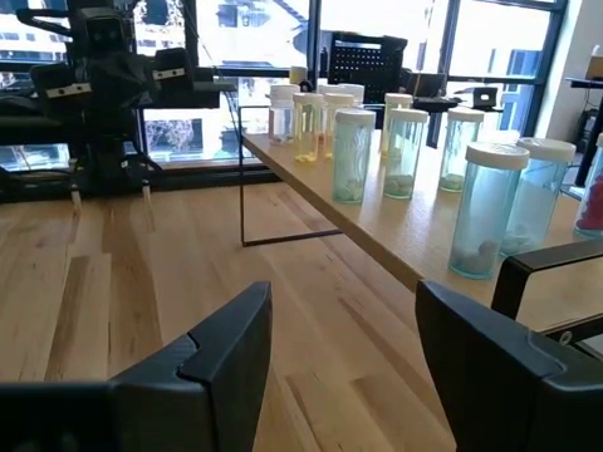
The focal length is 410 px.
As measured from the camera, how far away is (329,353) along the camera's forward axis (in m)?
0.365

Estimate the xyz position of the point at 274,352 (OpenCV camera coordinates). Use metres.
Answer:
(-0.024, 0.112, 0.361)

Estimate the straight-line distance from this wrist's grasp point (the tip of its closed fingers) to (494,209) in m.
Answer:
0.120

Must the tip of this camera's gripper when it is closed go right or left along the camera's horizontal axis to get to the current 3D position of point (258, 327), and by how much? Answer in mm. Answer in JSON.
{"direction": "left", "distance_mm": 22}

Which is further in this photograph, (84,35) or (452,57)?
(452,57)

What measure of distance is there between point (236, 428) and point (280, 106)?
39.5 centimetres

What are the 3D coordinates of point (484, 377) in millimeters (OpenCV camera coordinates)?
(33, 27, 72)

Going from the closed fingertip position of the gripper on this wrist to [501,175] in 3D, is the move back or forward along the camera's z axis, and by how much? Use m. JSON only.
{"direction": "forward", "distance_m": 0.081}

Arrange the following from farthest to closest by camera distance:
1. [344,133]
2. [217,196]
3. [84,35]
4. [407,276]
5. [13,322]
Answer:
[217,196] > [84,35] > [13,322] > [344,133] > [407,276]

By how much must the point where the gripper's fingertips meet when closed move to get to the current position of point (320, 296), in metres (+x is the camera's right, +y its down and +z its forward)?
(0.008, 0.059, 0.338)

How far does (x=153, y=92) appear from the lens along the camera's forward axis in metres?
0.532

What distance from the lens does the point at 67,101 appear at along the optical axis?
499 millimetres

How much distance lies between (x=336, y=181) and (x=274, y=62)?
135.60 inches

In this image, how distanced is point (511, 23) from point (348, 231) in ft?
15.912

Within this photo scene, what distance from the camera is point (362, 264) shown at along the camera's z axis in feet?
1.696

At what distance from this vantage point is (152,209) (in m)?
0.652

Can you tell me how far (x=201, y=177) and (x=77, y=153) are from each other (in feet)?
0.679

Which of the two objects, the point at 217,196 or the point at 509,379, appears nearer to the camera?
the point at 509,379

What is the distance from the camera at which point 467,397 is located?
0.257 feet

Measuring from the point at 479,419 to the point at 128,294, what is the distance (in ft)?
1.372

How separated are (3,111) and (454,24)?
4.044m

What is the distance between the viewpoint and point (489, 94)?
304.6 cm

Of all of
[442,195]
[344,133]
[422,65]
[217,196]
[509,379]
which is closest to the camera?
[509,379]

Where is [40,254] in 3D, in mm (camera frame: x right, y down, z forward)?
(-318, 34, 502)

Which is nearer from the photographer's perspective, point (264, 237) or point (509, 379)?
point (509, 379)

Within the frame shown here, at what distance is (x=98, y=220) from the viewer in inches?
23.83

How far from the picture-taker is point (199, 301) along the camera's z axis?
42.6cm
